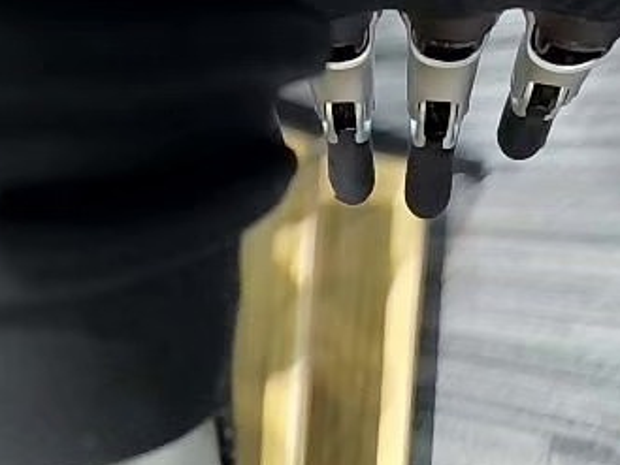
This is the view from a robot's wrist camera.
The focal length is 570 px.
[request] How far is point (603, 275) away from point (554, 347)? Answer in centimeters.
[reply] around 9.4 cm
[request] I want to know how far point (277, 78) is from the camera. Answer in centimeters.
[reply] around 5.7 cm
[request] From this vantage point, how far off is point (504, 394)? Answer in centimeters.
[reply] around 61.5 cm
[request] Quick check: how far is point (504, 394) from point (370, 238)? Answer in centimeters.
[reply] around 23.4 cm
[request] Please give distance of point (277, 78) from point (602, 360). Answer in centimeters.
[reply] around 59.4 cm
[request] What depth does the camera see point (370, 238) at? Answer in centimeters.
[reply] around 60.4 cm
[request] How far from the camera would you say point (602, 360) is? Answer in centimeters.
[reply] around 54.6 cm
